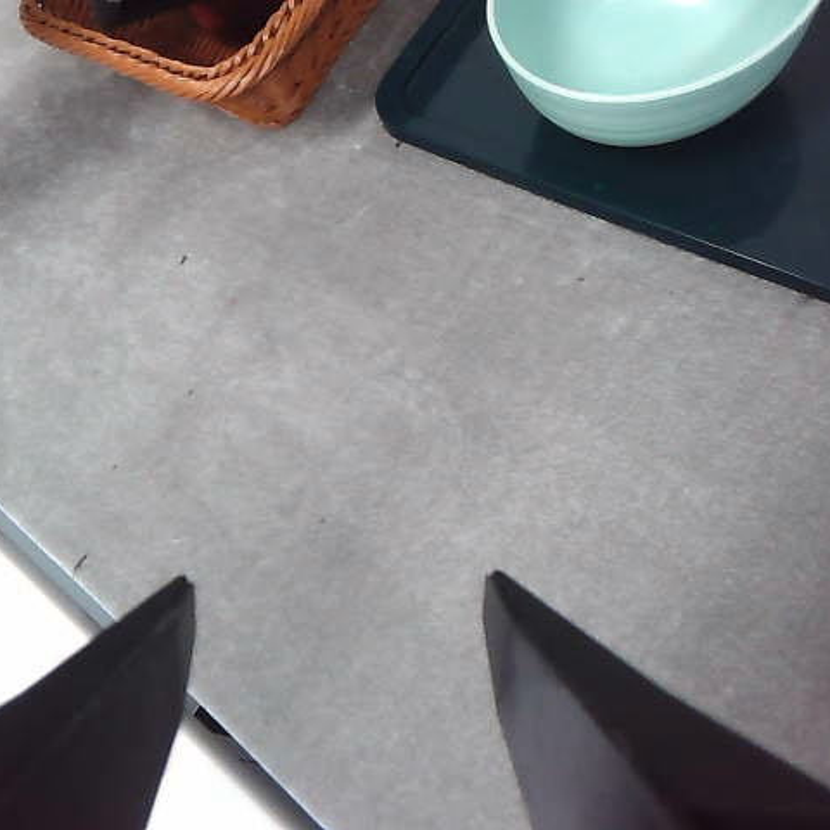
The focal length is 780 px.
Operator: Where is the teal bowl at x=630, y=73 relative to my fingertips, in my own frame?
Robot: Right by 12.7 centimetres, up by 8.6 centimetres, forward by 26.6 centimetres.
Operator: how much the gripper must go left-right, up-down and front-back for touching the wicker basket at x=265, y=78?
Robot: Left by 3.2 centimetres, up by 8.5 centimetres, forward by 27.6 centimetres.
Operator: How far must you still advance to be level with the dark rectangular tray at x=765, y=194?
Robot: 20.5 centimetres.
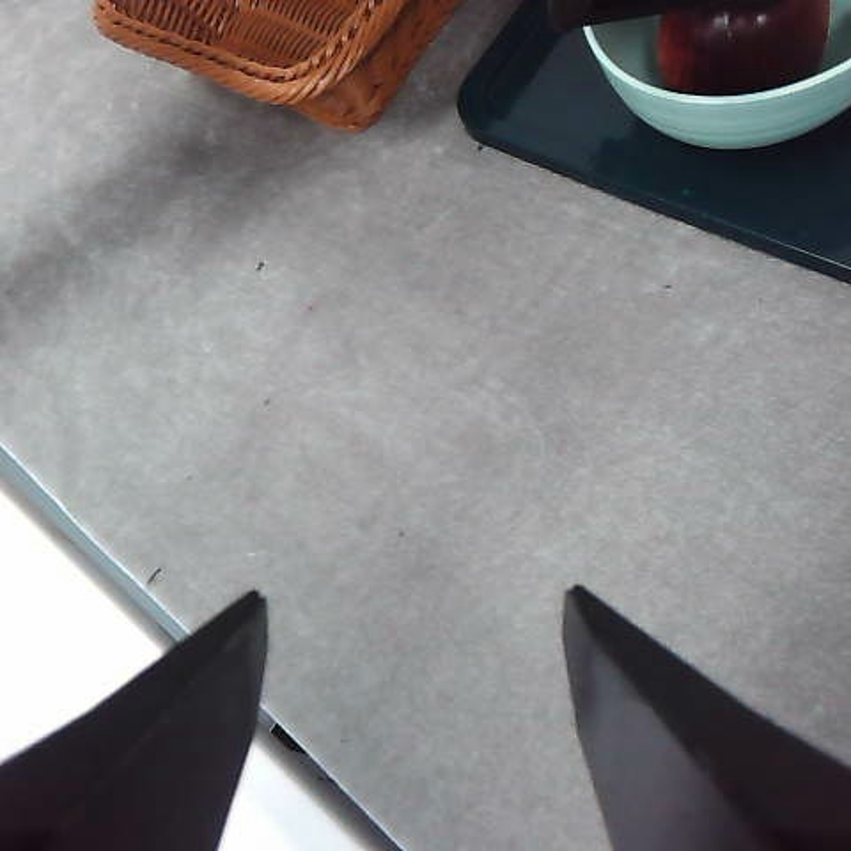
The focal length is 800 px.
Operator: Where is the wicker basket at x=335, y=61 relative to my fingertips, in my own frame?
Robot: Left by 3.2 centimetres, up by 9.2 centimetres, forward by 27.2 centimetres.
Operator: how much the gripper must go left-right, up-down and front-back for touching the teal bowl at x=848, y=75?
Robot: Right by 14.4 centimetres, up by 8.4 centimetres, forward by 18.4 centimetres.
